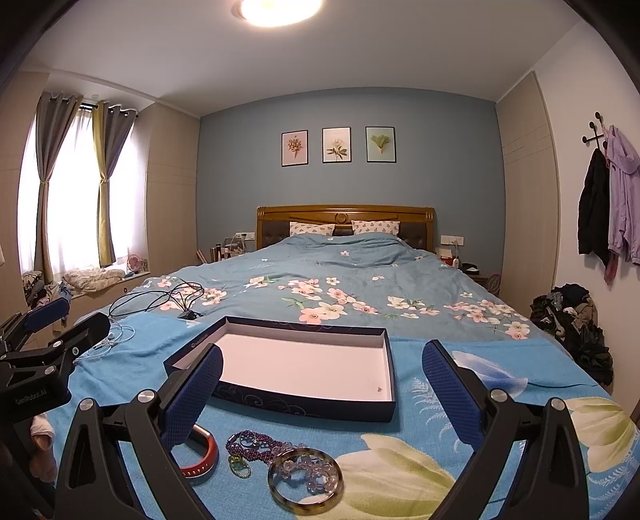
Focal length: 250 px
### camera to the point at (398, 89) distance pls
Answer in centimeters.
Estimated at 196.3 centimeters.

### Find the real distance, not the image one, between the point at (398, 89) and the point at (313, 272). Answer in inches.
91.0 inches

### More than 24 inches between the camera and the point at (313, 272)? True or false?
True

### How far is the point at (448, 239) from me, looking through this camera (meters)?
2.226 meters from the camera.

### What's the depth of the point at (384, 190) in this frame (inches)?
About 89.3 inches from the camera.

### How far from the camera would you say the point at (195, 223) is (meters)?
2.803 meters, roughly.

